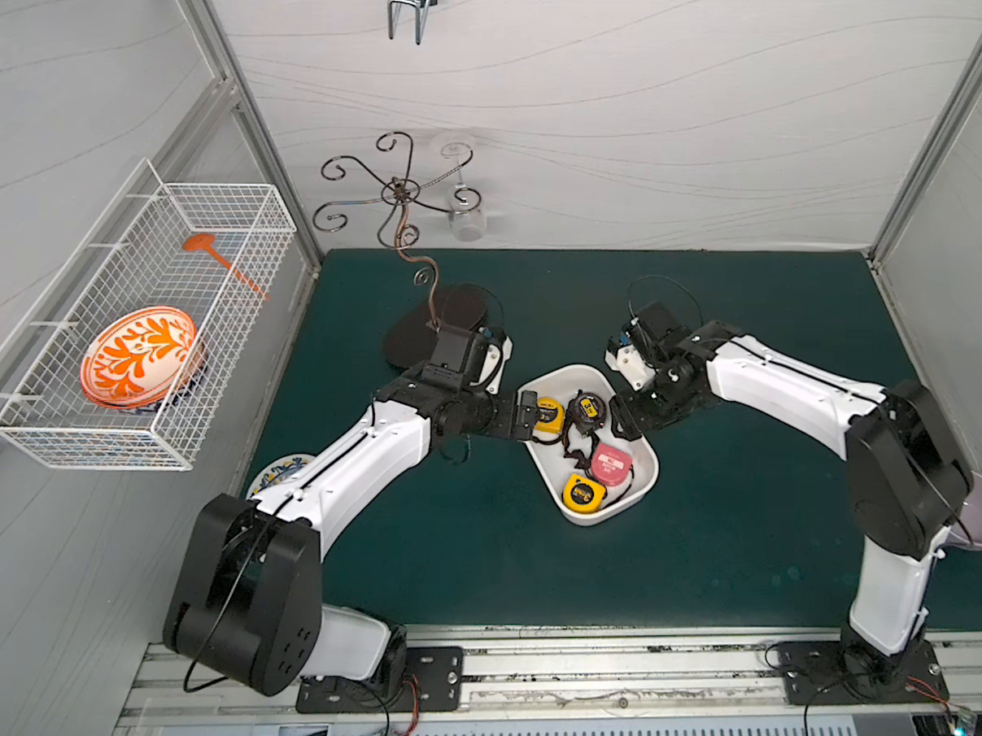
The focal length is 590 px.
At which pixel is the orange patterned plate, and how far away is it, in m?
(135, 361), 0.645 m
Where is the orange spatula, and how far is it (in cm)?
(203, 243), 79.5 cm
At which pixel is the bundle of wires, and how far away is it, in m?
(386, 734), 0.668 m
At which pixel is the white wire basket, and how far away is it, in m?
(133, 351), 0.646 m
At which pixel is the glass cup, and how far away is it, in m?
(467, 221), 1.027 m
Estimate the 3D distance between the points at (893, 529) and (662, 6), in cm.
75.8
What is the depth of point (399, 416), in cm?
59.3
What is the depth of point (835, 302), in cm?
118.5
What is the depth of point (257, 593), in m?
0.421
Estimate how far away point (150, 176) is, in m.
0.756
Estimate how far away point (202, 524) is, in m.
0.438
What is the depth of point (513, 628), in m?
0.814
